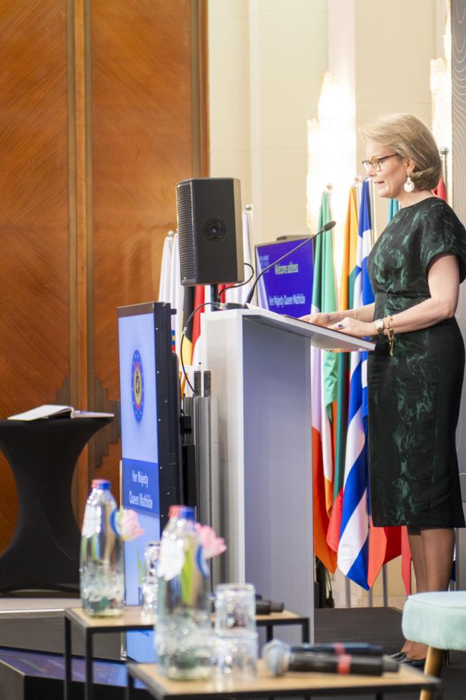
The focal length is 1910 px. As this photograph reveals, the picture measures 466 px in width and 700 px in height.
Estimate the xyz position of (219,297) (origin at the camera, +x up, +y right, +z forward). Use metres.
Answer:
(0.18, -0.05, 6.39)

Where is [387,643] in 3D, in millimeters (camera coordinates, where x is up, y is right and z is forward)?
(-998, 525, 6470)

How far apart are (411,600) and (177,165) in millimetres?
7833

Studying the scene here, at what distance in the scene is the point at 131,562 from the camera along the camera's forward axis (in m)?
5.77

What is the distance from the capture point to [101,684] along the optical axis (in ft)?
17.2

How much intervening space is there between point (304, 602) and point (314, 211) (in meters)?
6.19

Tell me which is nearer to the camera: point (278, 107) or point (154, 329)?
point (154, 329)

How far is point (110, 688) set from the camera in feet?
17.2

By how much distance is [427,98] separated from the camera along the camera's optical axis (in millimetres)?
10364

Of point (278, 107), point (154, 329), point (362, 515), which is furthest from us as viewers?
point (278, 107)

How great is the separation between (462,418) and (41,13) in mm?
5944

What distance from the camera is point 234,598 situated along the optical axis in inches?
117

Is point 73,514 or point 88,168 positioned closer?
point 73,514

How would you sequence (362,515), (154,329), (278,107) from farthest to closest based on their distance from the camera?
(278,107) > (362,515) > (154,329)

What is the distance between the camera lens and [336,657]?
2977 millimetres

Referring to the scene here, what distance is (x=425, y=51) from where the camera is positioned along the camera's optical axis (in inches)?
410

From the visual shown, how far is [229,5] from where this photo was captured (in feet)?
40.0

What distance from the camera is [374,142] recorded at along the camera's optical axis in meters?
6.03

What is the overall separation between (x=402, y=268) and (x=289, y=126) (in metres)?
6.01

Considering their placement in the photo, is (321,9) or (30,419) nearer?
(30,419)

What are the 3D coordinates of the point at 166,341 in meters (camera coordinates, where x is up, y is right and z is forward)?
(0.02, -0.19, 5.41)

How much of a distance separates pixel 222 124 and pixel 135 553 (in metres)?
6.85

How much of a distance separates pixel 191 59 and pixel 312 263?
3.21 meters
